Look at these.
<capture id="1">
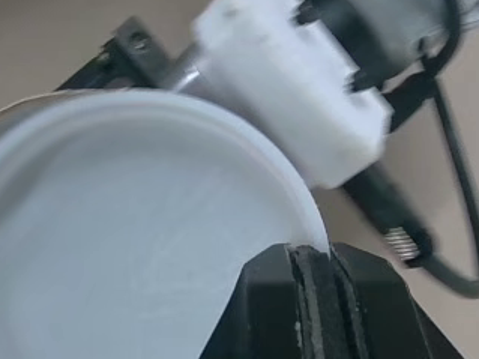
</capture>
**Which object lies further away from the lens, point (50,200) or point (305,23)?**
point (305,23)

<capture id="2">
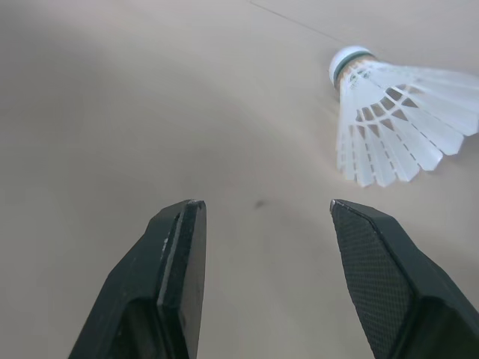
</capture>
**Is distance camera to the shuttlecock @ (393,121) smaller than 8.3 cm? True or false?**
False.

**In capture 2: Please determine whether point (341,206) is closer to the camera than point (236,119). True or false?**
True.

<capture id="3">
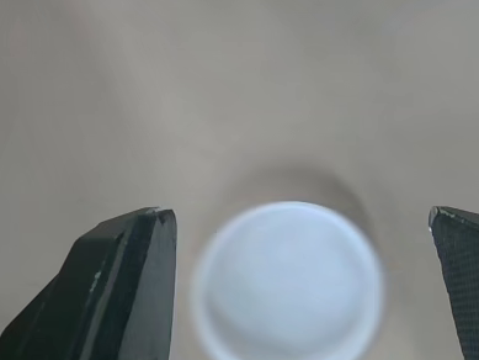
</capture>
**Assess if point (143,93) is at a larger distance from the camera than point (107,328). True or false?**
True.

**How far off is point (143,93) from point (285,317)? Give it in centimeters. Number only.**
9.5

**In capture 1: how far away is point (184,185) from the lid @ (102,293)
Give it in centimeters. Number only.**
2.5

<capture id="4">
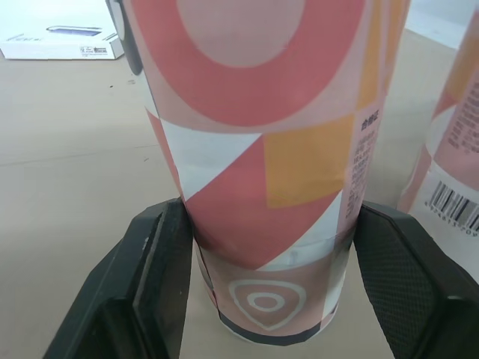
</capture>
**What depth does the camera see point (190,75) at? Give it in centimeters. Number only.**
5.5

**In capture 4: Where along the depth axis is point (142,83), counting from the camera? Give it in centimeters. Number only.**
6.3

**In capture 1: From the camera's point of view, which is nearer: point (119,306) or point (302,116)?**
point (119,306)

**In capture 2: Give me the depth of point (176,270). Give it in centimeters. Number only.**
6.1

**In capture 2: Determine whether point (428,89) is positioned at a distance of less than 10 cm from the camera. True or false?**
False.

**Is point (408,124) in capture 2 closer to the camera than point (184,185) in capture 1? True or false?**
False.

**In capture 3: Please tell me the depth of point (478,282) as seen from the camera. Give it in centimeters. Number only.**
8.2

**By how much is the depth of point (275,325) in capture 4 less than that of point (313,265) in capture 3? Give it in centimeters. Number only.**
7.4

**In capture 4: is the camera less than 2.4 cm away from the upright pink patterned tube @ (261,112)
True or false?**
False.

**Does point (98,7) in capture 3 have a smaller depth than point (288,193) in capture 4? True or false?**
False.

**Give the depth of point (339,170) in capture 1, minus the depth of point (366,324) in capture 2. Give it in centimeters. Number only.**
6.1

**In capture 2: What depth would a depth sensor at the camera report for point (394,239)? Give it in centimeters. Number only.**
6.9

